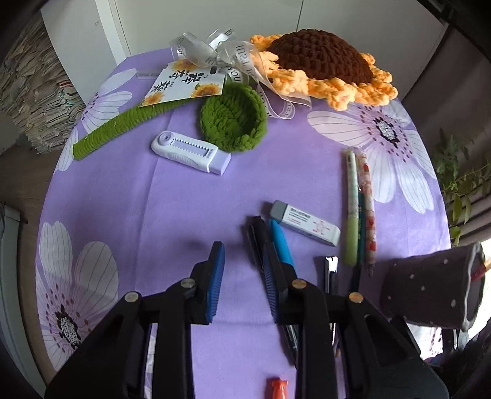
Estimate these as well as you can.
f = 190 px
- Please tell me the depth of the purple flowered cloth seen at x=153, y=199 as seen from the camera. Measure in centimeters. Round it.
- Looks like 15 centimeters.
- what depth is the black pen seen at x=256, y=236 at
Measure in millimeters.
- 140 millimeters.
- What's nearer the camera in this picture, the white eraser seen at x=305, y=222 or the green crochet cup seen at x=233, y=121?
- Looks like the white eraser.
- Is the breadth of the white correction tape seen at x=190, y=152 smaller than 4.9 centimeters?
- yes
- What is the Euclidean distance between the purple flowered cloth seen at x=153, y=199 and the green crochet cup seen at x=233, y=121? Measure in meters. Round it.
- They're about 0.10 meters apart.
